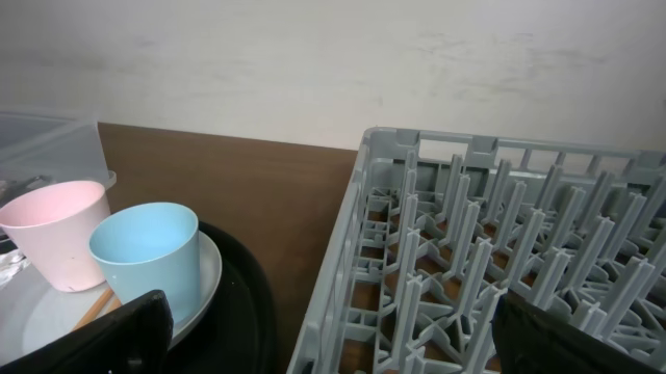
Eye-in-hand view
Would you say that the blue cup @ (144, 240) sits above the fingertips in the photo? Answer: yes
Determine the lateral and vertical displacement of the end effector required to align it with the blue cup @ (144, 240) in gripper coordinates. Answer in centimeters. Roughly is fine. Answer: 16 cm left / 9 cm down
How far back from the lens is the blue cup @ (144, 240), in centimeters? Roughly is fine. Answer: 29 cm
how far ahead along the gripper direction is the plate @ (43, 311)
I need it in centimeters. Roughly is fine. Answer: 15 cm
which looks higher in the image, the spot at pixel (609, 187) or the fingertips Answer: the spot at pixel (609, 187)
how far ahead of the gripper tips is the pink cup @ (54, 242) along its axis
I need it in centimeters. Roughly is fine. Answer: 15 cm
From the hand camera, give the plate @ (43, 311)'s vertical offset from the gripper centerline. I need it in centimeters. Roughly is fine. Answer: 15 cm down
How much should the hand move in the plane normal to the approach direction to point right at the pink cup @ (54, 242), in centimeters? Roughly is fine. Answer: 22 cm left / 8 cm down
